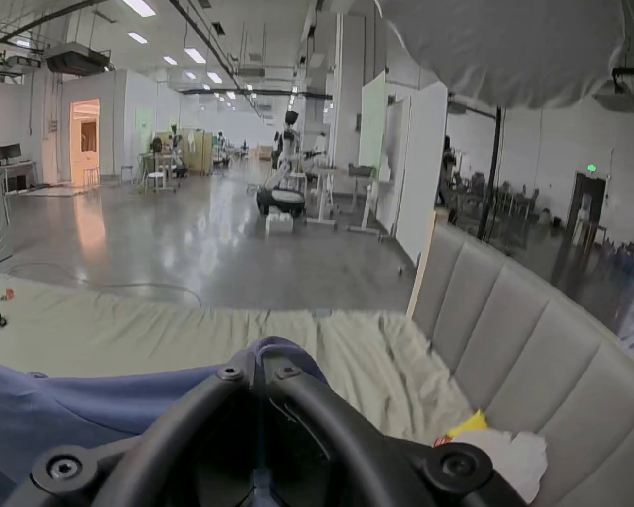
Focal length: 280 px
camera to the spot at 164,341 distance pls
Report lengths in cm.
69.2cm
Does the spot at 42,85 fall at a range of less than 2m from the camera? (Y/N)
N
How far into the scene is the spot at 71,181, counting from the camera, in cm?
483.1cm
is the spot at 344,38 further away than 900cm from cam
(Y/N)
N
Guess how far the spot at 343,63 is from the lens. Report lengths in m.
4.696m
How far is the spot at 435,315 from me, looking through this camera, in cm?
82.7cm
